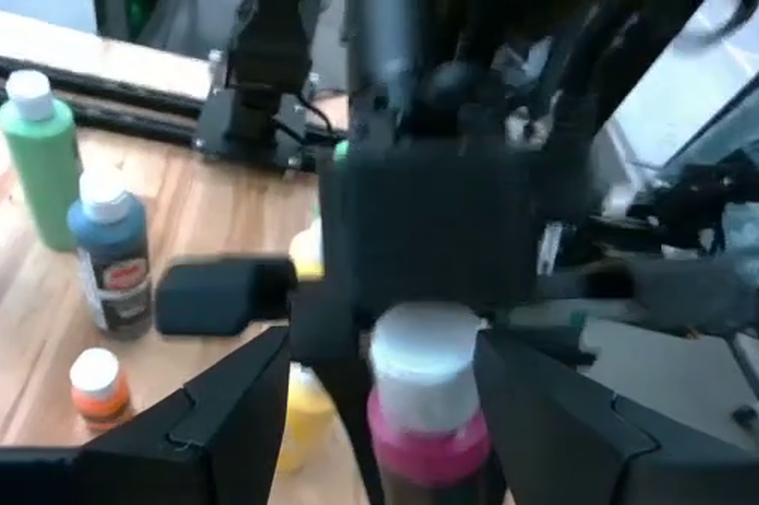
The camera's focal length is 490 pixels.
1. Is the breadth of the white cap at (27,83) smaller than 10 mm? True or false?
False
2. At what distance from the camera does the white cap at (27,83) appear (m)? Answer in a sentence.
The camera is separated from the white cap at (27,83) by 0.349 m.
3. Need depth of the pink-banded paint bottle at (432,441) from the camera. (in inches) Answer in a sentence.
The z-distance from the camera to the pink-banded paint bottle at (432,441) is 4.7 in.
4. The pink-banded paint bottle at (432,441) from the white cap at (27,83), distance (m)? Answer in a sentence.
A string stretched from the pink-banded paint bottle at (432,441) to the white cap at (27,83) would measure 0.384 m.
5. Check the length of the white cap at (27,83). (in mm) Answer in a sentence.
At full length, the white cap at (27,83) measures close to 40 mm.
